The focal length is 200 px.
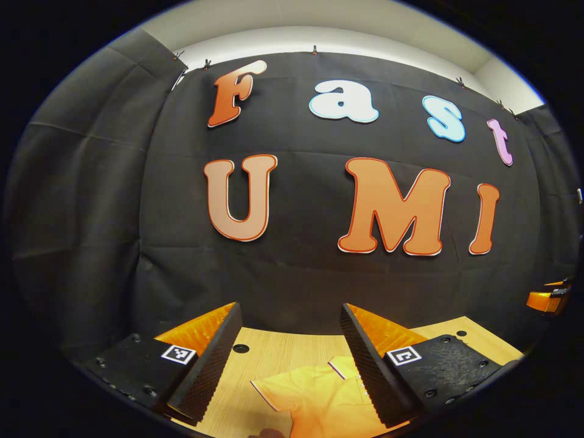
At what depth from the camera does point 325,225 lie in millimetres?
588

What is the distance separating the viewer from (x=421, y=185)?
54.1cm

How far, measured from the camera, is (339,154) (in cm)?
57.8

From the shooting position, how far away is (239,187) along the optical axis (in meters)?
0.649

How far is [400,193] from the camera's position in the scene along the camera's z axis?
54.9 centimetres

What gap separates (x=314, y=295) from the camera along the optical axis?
23.73 inches

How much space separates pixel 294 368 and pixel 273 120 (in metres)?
0.939

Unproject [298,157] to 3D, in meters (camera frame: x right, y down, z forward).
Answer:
(0.022, -0.222, 0.595)

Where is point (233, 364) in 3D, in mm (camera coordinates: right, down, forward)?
(-178, 501, 412)

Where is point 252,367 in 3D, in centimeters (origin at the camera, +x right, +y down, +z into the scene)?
(-12.1, 50.4, 41.3)

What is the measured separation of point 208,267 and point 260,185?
41.5 centimetres

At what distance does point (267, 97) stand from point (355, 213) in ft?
1.974

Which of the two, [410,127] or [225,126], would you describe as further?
[225,126]

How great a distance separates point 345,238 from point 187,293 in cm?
66.2

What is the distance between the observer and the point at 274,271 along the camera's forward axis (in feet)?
2.045

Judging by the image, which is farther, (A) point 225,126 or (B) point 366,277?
(A) point 225,126

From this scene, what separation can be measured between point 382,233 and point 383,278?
17.4 cm

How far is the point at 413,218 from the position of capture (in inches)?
21.46

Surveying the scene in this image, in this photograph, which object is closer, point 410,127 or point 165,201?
point 410,127

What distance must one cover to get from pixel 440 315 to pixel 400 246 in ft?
1.521

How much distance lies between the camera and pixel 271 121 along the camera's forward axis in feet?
2.029
